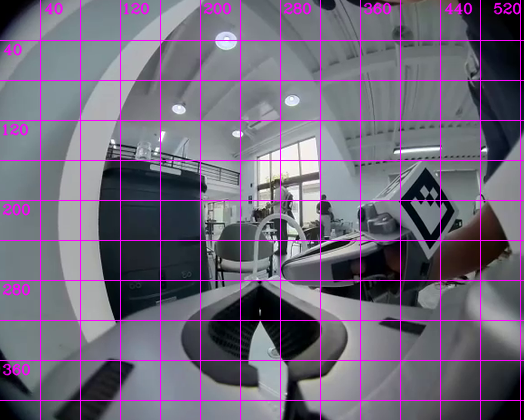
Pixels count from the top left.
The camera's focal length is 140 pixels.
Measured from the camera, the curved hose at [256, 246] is 0.48 m away.
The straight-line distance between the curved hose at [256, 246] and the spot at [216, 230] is 5.74 m.
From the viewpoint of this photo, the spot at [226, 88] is 3.78 m away.
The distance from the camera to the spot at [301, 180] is 5.40 m.
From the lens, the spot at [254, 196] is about 6.77 m away.
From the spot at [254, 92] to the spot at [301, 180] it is 3.77 m.
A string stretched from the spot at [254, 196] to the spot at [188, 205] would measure 6.21 m.
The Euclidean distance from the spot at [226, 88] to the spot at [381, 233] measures 5.76 m.
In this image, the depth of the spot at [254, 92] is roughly 4.00 m.
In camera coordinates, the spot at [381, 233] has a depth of 0.11 m.
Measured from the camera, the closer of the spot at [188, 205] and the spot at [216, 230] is the spot at [188, 205].
